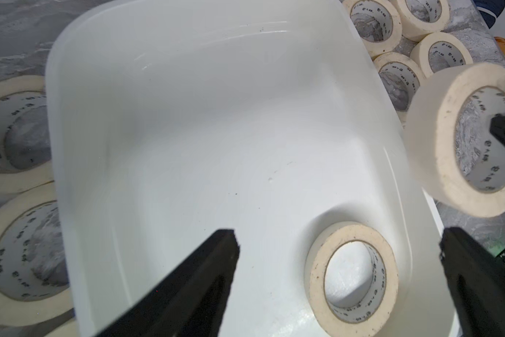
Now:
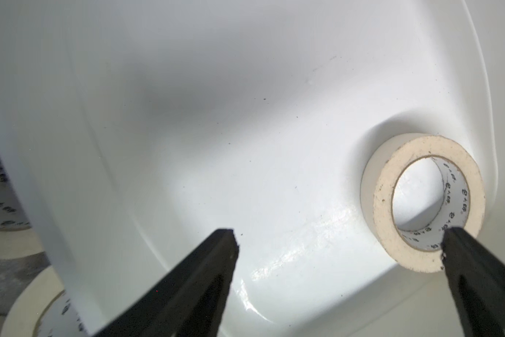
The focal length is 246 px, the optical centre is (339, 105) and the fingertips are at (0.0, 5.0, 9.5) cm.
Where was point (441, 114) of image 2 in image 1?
[370, 205]
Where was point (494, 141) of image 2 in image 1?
[406, 228]
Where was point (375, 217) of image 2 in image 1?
[311, 292]
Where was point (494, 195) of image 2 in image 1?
[410, 274]
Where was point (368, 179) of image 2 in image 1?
[309, 262]
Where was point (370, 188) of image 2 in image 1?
[309, 268]
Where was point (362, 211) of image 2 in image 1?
[305, 291]
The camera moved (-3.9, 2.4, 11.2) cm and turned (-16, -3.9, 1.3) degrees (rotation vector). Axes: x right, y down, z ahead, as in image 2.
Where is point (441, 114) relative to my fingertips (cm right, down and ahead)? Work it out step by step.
Match in image 1: (370, 205)
Lens distortion: small
With the camera's turn undone = (370, 205) rotated by (16, 3.9, -1.3) degrees = (386, 131)
Shift in x = 386 - 441 = -55 px
Pixels from centre = 386 - 339 = 47 px
Depth = (focal length * move right - pixels from centre * move ahead) / shift = (246 * (-3.9) - 47 * 11.2) / (-55) = (-959.4 - 526.4) / (-55) = -1485.8 / (-55) = 27.0 cm
Right of the camera = (x - centre x) * depth / focal length = (441 - 339) * 27.0 / 246 = 11.2 cm
Down from the camera = (y - centre y) * depth / focal length = (114 - 105) * 27.0 / 246 = 1.0 cm
From the fingertips = (right, down, depth) - fingertips = (11.2, 1.0, 27.0) - (0.0, 5.0, 9.5) = (11.2, -4.0, 17.5) cm
Would closing now pinch that exact spot? no
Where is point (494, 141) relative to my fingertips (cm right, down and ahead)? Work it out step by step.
Match in image 1: (406, 228)
Lens distortion: small
With the camera's turn undone = (406, 228) rotated by (16, 3.9, -1.3) degrees = (419, 151)
Shift in x = 419 - 494 = -75 px
Pixels from centre = 419 - 339 = 80 px
Depth = (focal length * move right - pixels from centre * move ahead) / shift = (246 * (-3.9) - 80 * 11.2) / (-75) = (-959.4 - 896) / (-75) = -1855.4 / (-75) = 24.7 cm
Right of the camera ~ 15.5 cm
Down from the camera ~ 3.4 cm
From the fingertips = (right, down, depth) - fingertips = (15.5, 3.4, 24.7) - (0.0, 5.0, 9.5) = (15.5, -1.6, 15.2) cm
Would closing now pinch that exact spot? no
